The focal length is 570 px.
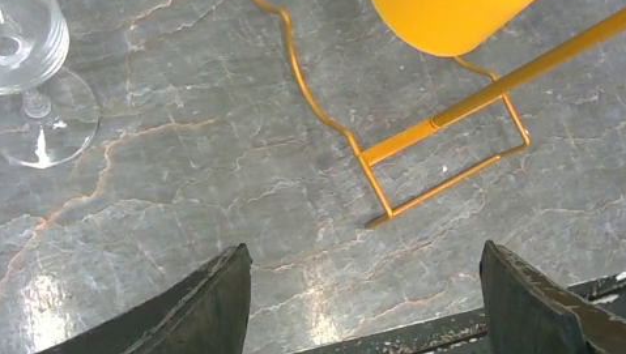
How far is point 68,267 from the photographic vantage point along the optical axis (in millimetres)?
393

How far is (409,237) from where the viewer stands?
1.532ft

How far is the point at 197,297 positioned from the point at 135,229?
1.037ft

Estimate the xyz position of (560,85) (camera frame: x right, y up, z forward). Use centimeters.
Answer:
(24.7, 9.2, 54.4)

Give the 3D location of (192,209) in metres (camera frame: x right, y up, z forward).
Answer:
(-0.086, -0.024, 0.422)

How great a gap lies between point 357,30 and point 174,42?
0.15 meters

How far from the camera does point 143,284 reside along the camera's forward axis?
0.40 m

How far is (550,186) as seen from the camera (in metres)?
0.52

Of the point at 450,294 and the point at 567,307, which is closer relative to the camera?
the point at 567,307

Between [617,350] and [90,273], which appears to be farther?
[90,273]

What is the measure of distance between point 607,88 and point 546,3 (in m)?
0.11

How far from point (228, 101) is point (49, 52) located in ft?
0.60

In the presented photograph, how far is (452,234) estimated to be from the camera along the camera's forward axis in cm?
47.9

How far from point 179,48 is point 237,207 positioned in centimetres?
12.7

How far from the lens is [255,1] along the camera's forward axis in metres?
0.47

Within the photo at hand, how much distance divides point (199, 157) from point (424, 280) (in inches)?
8.06

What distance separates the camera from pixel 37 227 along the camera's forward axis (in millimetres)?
392

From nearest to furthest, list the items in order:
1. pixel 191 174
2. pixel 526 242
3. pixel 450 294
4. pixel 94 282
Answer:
pixel 94 282 < pixel 191 174 < pixel 450 294 < pixel 526 242

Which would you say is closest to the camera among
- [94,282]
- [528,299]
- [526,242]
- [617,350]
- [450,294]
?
[617,350]

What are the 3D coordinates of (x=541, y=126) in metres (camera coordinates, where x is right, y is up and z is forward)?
(0.221, 0.049, 0.528)

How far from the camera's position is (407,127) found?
0.48 metres

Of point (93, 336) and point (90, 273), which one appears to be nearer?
point (93, 336)

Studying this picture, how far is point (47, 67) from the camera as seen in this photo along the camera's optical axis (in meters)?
0.27
